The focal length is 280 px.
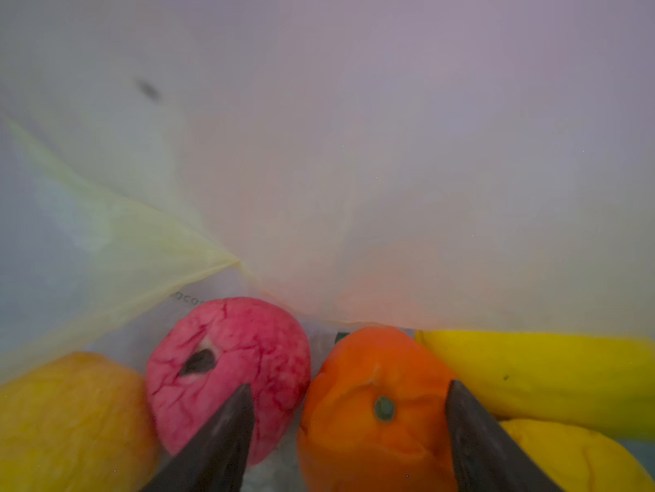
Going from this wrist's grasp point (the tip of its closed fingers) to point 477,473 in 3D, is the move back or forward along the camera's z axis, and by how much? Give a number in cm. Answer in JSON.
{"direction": "back", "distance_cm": 2.2}

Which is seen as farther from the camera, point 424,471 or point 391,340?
point 391,340

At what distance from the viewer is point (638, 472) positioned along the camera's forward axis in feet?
0.295

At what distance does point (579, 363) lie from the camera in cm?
10.9

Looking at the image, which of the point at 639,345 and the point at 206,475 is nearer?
the point at 206,475

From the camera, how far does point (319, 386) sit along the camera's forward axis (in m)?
0.108

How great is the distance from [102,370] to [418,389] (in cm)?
12.6

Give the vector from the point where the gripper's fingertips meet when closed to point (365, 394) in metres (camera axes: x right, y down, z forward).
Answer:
(0.008, 0.000, 0.002)

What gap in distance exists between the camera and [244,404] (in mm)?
89

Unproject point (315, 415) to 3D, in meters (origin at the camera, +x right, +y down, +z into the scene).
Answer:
(-0.004, 0.056, 0.100)

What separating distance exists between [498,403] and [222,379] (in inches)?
4.59

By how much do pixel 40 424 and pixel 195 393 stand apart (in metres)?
0.048

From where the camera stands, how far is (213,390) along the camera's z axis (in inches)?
4.33

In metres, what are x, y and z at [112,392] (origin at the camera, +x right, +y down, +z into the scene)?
(-0.083, 0.053, 0.115)

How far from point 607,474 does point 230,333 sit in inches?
5.72

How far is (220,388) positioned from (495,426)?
9.4 centimetres

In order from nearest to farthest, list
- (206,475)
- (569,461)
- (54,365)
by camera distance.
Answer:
1. (206,475)
2. (569,461)
3. (54,365)

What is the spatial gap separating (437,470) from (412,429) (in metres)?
0.012

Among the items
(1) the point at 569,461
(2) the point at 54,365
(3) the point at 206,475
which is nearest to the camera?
(3) the point at 206,475

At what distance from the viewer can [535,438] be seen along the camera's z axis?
10.1cm

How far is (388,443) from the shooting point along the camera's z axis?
0.088 meters

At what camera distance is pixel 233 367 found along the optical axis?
0.373 feet

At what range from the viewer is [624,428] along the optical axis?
0.103 metres

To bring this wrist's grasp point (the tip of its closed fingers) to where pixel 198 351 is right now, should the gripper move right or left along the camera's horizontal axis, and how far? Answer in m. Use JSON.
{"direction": "left", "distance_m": 0.058}

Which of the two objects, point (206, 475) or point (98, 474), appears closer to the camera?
point (206, 475)

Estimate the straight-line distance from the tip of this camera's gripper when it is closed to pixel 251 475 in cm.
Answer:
8.3

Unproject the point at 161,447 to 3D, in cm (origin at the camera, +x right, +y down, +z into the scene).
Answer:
(-6.8, 7.8, 12.1)
